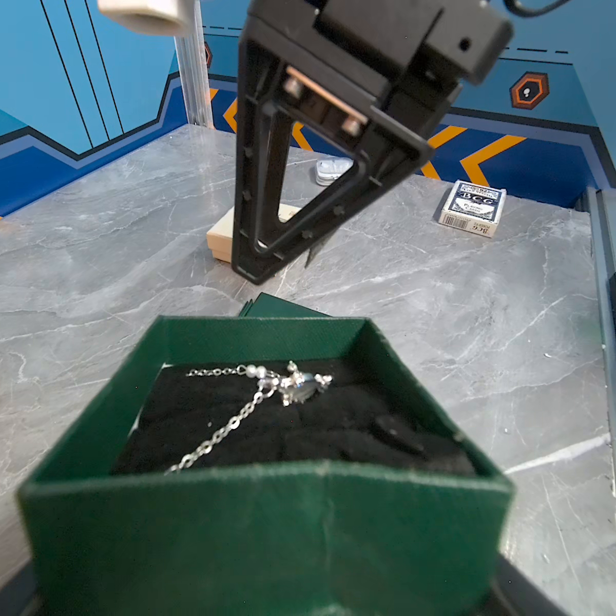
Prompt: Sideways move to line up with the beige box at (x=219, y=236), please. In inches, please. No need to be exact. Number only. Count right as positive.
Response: -2

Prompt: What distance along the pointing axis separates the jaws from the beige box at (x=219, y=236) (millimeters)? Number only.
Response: 314

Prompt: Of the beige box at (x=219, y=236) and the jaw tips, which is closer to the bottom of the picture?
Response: the jaw tips

